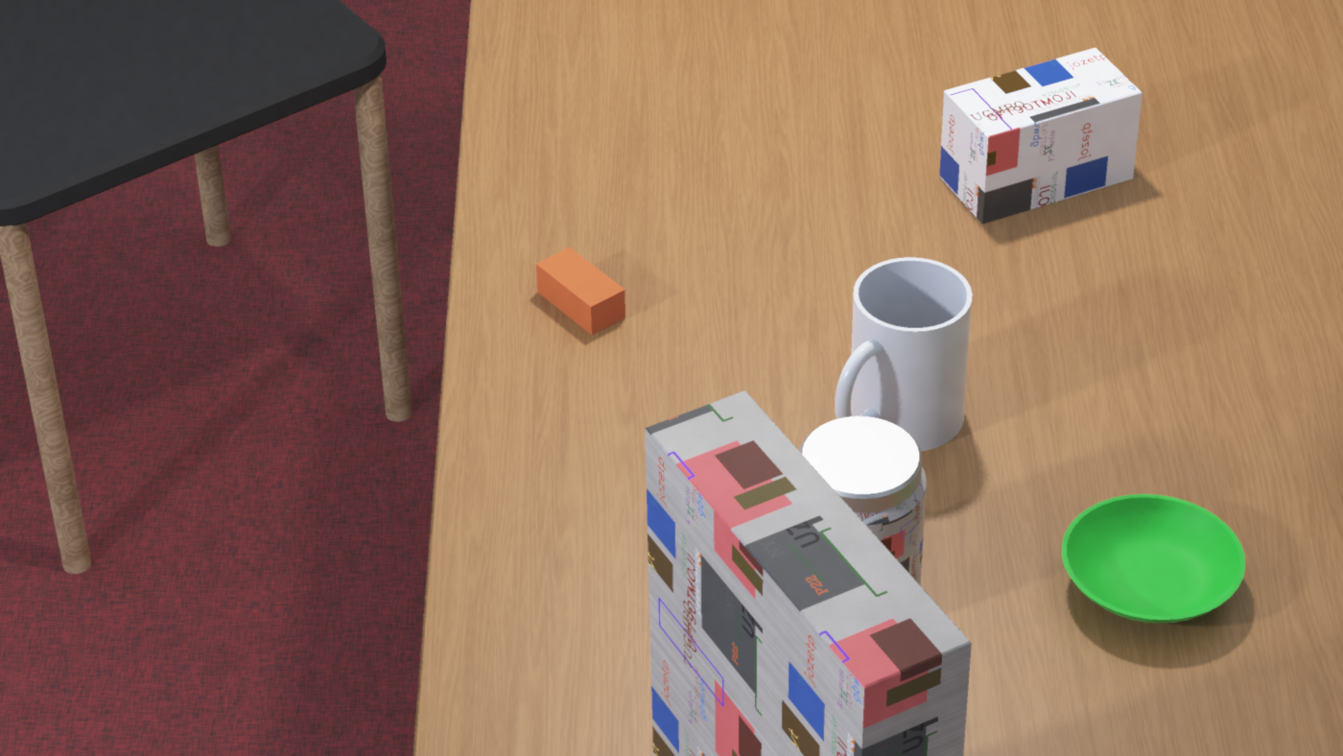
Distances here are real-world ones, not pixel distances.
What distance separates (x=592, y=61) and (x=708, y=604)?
34.81 inches

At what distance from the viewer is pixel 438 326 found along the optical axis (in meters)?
3.242

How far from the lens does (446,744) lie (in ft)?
5.609

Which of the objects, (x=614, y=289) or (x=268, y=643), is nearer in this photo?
(x=614, y=289)

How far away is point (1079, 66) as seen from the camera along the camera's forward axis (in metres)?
2.095

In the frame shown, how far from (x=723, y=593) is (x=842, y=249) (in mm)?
685

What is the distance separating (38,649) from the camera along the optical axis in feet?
9.420

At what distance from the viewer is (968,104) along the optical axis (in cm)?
206.1

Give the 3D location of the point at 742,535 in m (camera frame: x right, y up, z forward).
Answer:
(0.033, -0.073, 1.371)

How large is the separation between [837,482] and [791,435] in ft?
0.677

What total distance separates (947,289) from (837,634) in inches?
23.73

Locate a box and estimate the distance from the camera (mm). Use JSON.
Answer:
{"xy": [1039, 134], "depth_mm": 2051}

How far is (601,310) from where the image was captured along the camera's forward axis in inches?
78.19

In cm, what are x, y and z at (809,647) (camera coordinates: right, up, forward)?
(6.2, -12.1, 133.7)

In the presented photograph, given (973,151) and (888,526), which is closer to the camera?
(888,526)

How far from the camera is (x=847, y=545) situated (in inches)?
53.74

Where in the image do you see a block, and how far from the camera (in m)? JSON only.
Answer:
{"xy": [580, 291], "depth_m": 1.990}

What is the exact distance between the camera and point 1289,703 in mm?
1725
